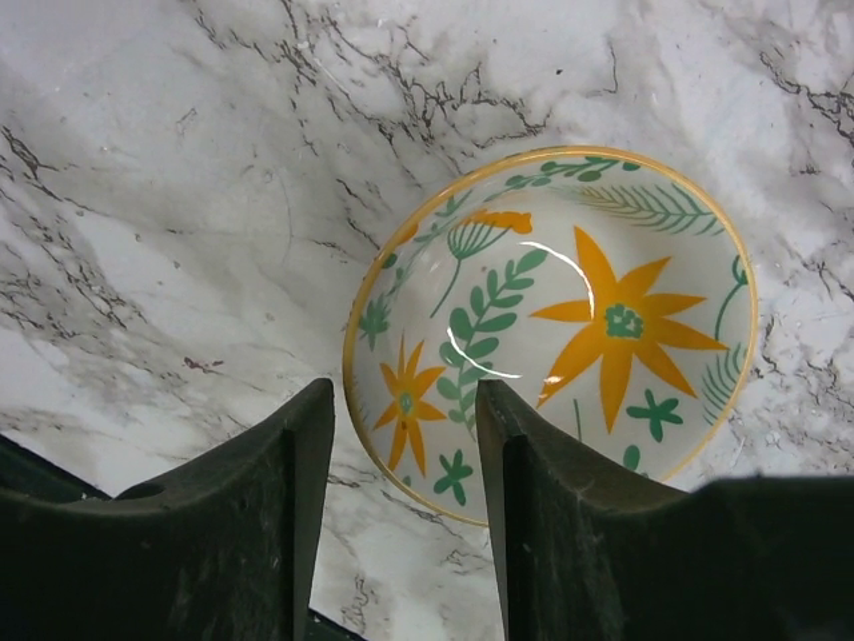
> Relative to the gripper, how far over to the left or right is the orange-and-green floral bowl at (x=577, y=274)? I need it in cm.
Right by 6.0 cm.
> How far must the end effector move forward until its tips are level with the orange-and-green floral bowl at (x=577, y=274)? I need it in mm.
About 51 mm.
